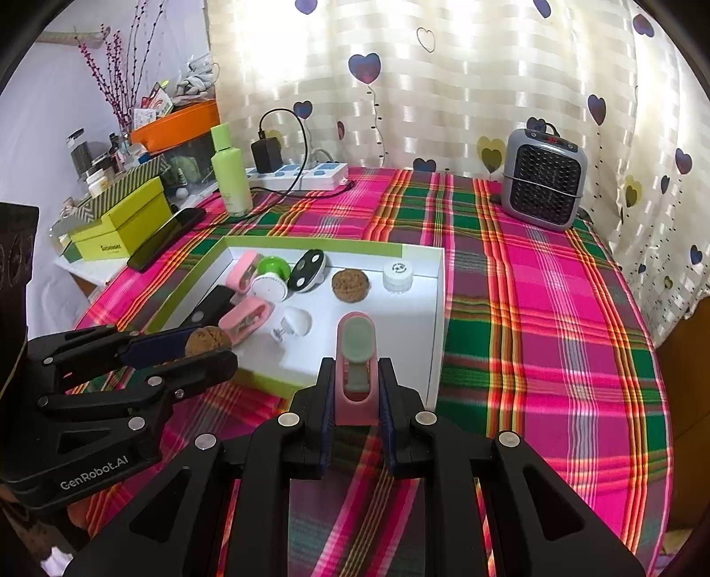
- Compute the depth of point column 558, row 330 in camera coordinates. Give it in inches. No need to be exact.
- Its depth is about 8 inches.
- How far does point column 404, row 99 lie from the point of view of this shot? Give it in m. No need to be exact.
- Roughly 0.40 metres from the viewpoint.
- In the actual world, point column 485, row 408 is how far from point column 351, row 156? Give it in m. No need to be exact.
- Roughly 0.52 metres in a straight line.
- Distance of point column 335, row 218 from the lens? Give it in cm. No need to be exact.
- About 35 centimetres from the camera.
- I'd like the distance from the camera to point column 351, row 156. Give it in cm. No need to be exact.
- It's about 52 centimetres away.
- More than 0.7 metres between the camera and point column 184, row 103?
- No.
